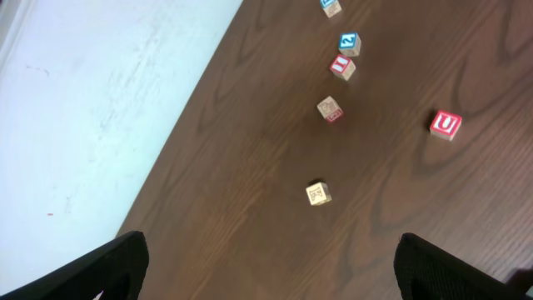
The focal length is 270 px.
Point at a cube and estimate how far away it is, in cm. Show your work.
Pixel: (351, 40)
Endpoints: (339, 44), (361, 44)
Size in pixels = 361 - 339 = 22 px
Real size ≈ 3.9 cm
Distance = focal length * real size / size in pixels = 270 * 3.9 / 22 = 47.9 cm
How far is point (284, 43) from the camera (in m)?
0.595
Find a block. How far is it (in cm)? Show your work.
Pixel: (446, 122)
Endpoints: (441, 137), (449, 114)
Size in pixels = sqrt((449 - 441)^2 + (137 - 114)^2) = 24 px
Real size ≈ 3.4 cm
Distance = focal length * real size / size in pixels = 270 * 3.4 / 24 = 38.2 cm
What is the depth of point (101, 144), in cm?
68.1
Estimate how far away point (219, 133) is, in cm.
65.1
